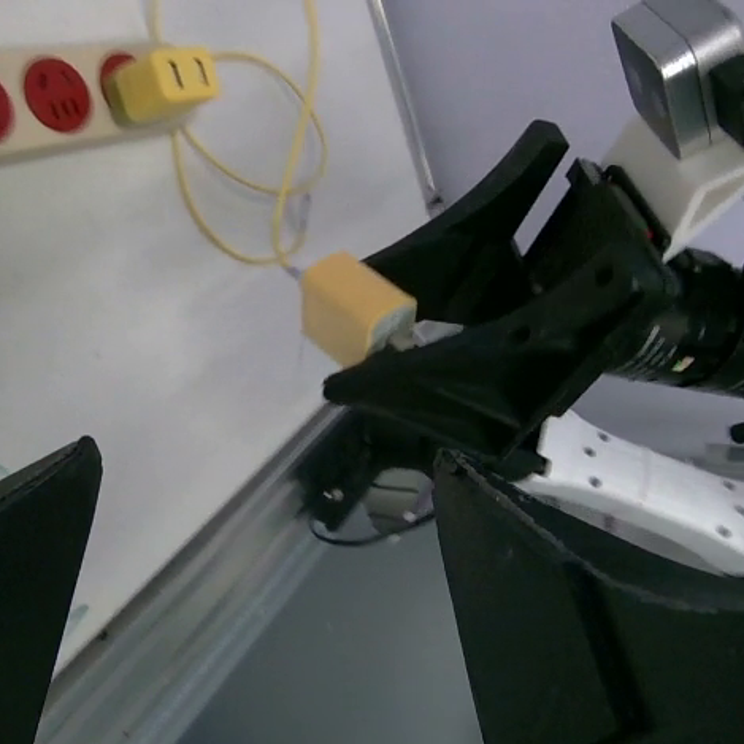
[request] Advance the TCP 0.3 meters along its approach direction: would it remain short of the yellow plug at (167, 83)?
a) Yes b) No
[reply] b)
[request] Relative to the hand, does the yellow plug at (167, 83) fall on the left or right?
a) left b) right
[reply] a)
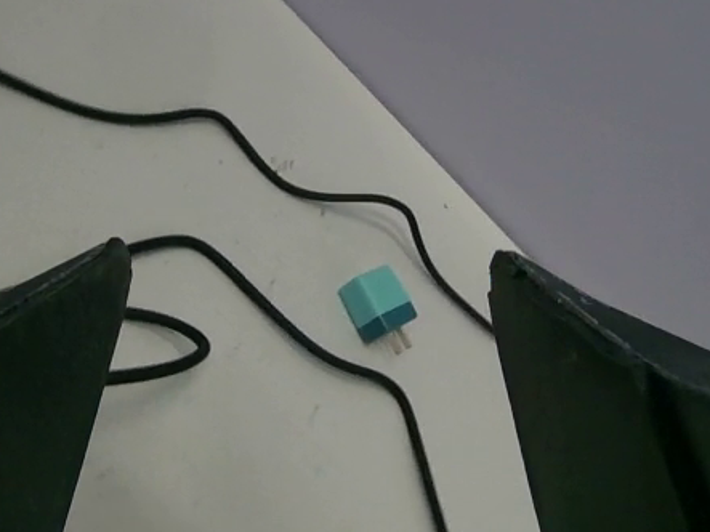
[request] Advance the TCP 0.3 meters along its approach direction: would it remain short of the plug?
a) Yes b) No
[reply] b)
[request] Relative to the hand, does the plug fall on the left or right?
a) right b) left
[reply] a)
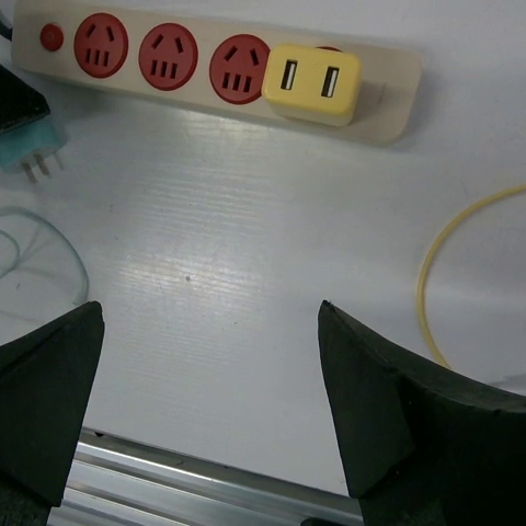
[request] Advance the TCP 0.04 meters along its approach direction: would it remain short of the yellow plug?
a) No b) Yes
[reply] b)
[request] Relative to the hand, does the yellow plug fall on the left or right?
a) left b) right
[reply] b)
